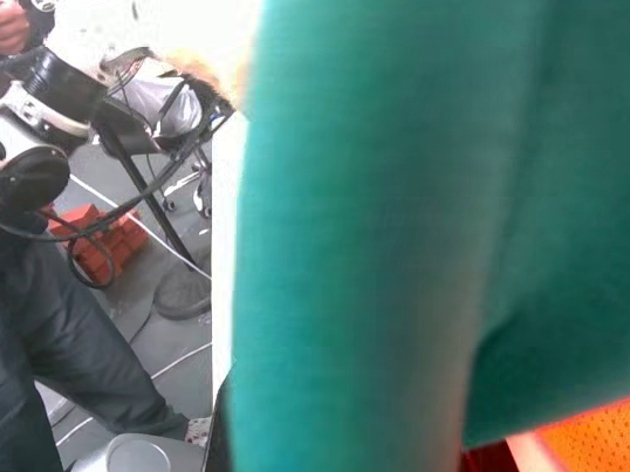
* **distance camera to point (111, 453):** 36.3 centimeters
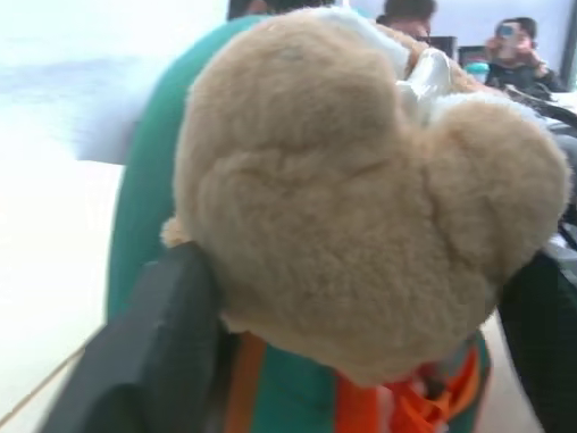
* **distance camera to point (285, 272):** 7.8 centimeters
